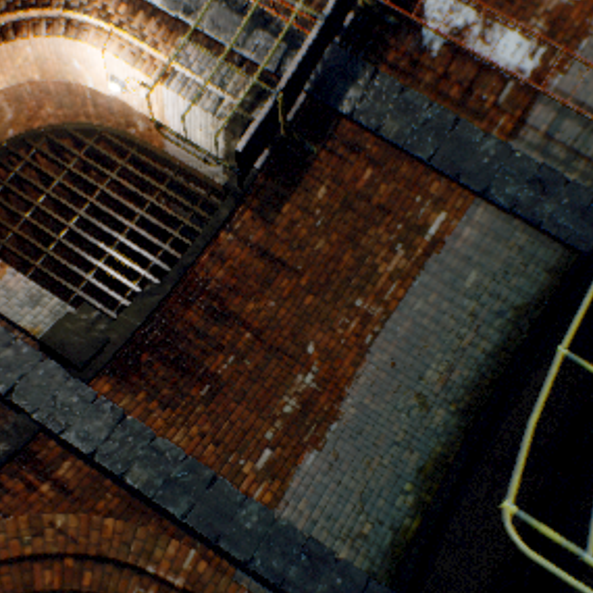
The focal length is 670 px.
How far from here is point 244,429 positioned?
24.6ft

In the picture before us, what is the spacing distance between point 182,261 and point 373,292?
2448mm

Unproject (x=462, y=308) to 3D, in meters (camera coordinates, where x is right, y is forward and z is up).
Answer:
(2.05, 8.59, -0.22)

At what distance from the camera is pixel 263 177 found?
29.5 feet

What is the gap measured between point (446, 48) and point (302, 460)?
18.0 feet

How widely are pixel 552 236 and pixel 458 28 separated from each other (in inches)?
112

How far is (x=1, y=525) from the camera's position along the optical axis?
5714 mm

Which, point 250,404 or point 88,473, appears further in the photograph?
point 250,404

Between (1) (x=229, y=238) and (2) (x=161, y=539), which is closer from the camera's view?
(2) (x=161, y=539)

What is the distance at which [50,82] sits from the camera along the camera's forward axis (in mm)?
11177

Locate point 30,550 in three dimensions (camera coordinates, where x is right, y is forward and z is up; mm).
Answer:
(-2439, 5667, -2330)

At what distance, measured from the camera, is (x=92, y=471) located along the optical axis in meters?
6.65

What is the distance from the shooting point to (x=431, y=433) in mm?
7976

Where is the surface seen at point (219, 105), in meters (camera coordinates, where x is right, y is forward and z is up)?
(-1.07, 9.26, 2.50)

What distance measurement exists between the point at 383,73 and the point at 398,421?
437 centimetres

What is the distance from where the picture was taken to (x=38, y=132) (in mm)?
12005

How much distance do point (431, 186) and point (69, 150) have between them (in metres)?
6.65

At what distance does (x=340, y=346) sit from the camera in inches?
326

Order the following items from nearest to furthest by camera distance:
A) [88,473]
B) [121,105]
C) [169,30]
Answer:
[88,473] < [169,30] < [121,105]

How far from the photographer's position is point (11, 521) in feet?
19.0

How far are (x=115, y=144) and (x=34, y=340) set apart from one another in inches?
226

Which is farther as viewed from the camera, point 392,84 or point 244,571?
point 392,84

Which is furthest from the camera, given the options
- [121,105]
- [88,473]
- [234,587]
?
[121,105]
